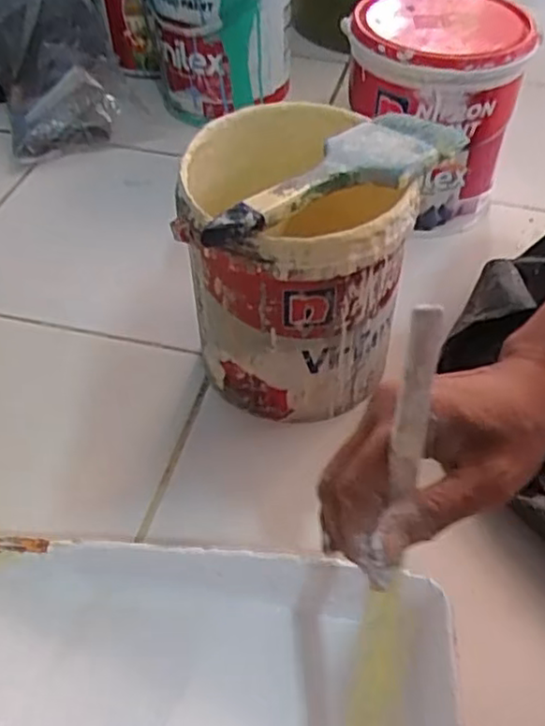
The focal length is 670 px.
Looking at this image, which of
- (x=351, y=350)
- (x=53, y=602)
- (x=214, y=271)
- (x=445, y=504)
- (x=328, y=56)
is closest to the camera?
(x=445, y=504)

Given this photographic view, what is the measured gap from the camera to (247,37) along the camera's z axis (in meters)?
0.826

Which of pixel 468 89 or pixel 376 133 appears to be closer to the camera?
pixel 376 133

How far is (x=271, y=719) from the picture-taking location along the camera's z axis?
382 millimetres

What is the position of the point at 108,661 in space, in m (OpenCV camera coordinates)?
(-0.100, 0.182, 0.400)

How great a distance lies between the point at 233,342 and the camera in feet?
1.695

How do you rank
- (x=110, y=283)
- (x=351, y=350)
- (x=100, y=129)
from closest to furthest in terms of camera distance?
(x=351, y=350), (x=110, y=283), (x=100, y=129)

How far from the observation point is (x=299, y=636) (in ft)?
1.321

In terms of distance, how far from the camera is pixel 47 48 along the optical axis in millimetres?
879

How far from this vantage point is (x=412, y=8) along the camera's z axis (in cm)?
67.9

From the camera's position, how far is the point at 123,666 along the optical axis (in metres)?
0.398

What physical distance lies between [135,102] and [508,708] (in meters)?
0.802

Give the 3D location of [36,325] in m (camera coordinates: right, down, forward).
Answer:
(-0.228, -0.036, 0.653)

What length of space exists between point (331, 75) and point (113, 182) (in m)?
0.416

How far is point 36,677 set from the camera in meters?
0.397

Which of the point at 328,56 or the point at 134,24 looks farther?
the point at 328,56

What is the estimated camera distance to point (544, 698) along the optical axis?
16.31 inches

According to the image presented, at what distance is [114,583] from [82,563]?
2.6 centimetres

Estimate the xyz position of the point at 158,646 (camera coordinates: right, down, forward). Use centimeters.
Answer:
(-7.0, 17.4, 40.4)

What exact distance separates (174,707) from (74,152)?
67.7cm

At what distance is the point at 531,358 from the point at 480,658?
0.230 meters

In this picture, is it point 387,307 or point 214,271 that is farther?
point 387,307

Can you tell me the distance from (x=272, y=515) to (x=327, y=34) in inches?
34.19
